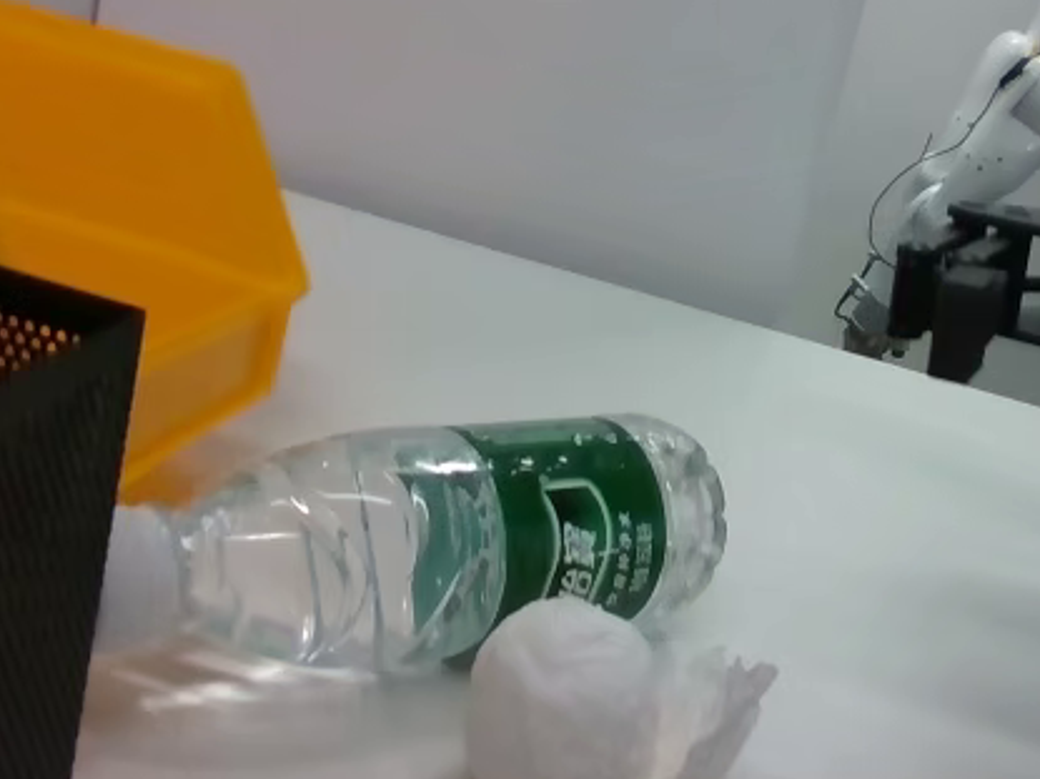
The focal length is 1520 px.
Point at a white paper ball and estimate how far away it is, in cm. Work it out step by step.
Pixel: (585, 720)
Edge pixels: (468, 690), (724, 778)
Apparent span = √((724 - 468)² + (778 - 690)²) = 271 px
Physical span ≈ 6.2 cm
Distance = focal length × physical span / apparent span = 1520 × 6.2 / 271 = 34.8 cm
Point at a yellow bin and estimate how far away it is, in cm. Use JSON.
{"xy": [46, 209], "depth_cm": 48.9}
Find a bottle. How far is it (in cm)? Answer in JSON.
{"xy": [459, 542], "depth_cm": 37.7}
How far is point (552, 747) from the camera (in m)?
0.327
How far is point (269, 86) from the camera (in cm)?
84.8
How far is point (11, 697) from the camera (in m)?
0.277
